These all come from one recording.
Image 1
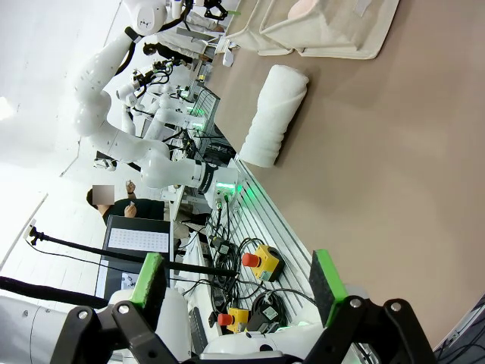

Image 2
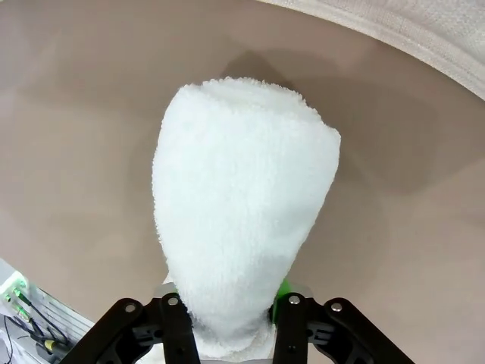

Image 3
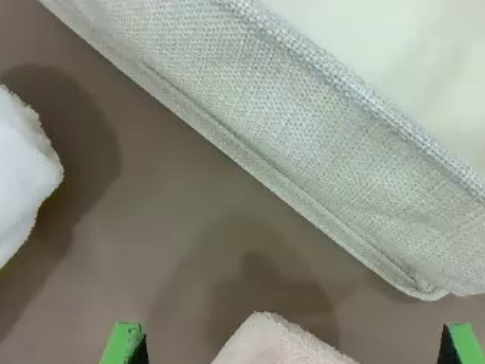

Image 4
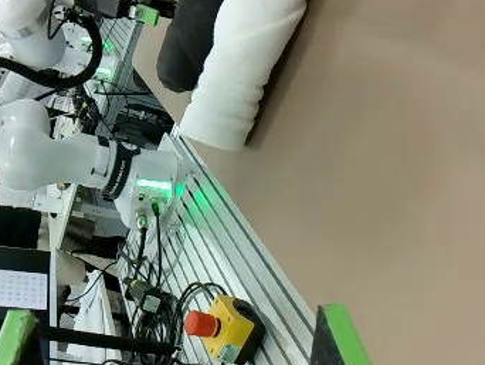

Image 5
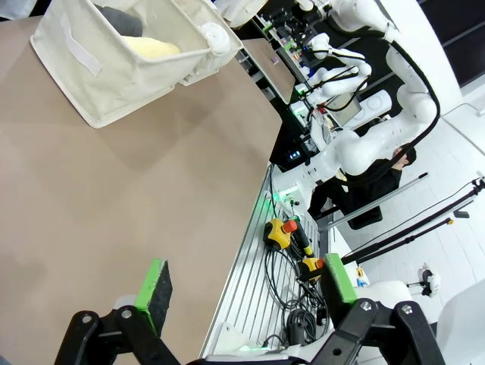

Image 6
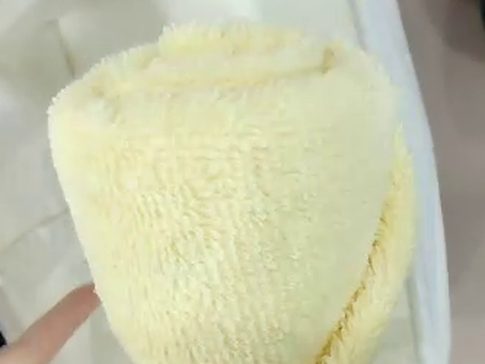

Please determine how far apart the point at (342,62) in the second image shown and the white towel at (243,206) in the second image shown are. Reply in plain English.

approx 0.105 m

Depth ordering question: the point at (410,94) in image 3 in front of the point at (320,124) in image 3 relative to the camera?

No.

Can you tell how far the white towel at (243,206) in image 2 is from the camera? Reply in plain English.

I'd say 0.085 m.

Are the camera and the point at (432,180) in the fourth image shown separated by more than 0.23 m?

Yes.

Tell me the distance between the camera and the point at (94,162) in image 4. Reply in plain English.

Somewhere near 1.073 m.

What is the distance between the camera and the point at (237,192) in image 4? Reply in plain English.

Roughly 0.589 m.

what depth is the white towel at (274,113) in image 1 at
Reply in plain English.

It's 0.534 m away.

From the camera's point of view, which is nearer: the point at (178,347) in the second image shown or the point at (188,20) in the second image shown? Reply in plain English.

The point at (178,347) in the second image shown is closer to the camera.

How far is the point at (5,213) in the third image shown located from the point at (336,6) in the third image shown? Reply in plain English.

~0.189 m

